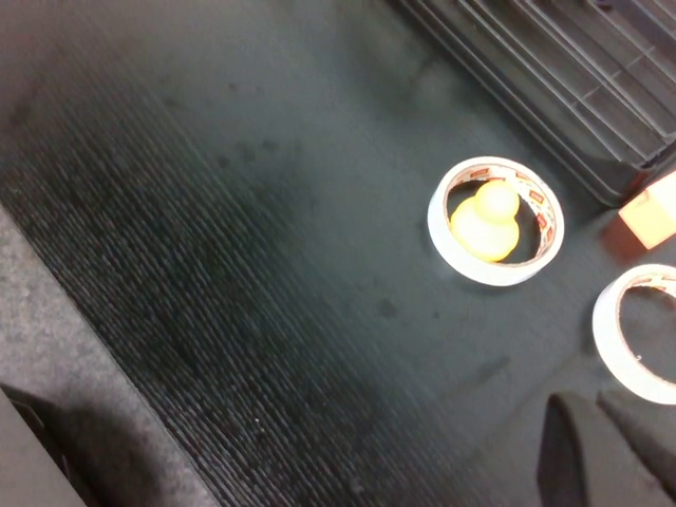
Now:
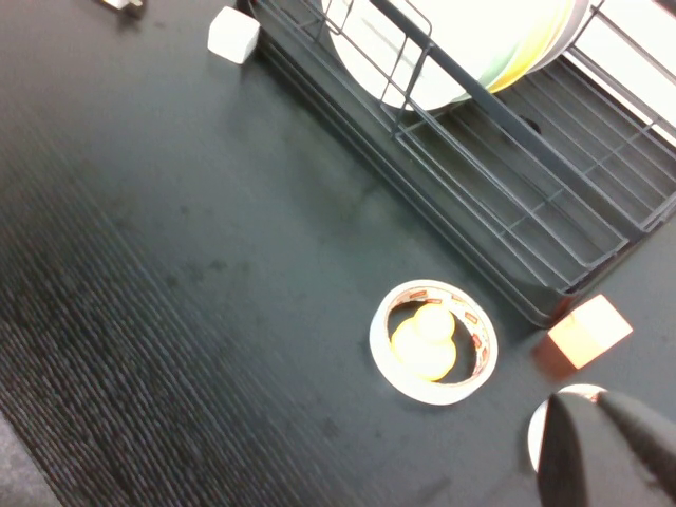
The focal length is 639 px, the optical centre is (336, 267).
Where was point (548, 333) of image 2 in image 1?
[619, 212]
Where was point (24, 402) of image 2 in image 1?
[86, 281]
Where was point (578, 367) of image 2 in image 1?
[649, 247]
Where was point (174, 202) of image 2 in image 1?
[222, 78]
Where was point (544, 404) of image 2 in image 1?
[611, 285]
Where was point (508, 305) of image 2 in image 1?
[577, 184]
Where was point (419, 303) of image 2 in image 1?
[481, 182]
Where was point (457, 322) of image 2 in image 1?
[521, 201]
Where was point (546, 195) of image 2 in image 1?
[623, 63]
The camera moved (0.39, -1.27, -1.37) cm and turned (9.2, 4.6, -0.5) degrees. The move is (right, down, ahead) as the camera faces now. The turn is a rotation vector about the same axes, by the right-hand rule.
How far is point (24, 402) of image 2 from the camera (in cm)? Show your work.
Match in image 1: (86, 281)
Lens distortion: small
Corrected for the turn = (86, 281) rotated by (-9.2, -4.6, 0.5) degrees = (19, 385)
Disparity in y = 385 - 402 = -17 px
Pixels from centre = 385 - 267 = 118 px
Depth = (focal length * move down - pixels from centre * move ahead) / disparity = (639 * (-1.27) - 118 * (-1.37)) / (-17) = (-811.53 - (-161.66)) / (-17) = -649.87 / (-17) = 38.2 cm
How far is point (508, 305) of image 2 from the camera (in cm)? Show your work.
Match in image 1: (577, 184)
Lens distortion: small
Corrected for the turn = (577, 184) rotated by (-9.2, -4.6, 0.5) degrees = (519, 290)
Disparity in y = 290 - 305 = -15 px
Pixels from centre = 290 - 267 = 23 px
Depth = (focal length * move down - pixels from centre * move ahead) / disparity = (639 * (-1.27) - 23 * (-1.37)) / (-15) = (-811.53 - (-31.51)) / (-15) = -780.02 / (-15) = 52.0 cm
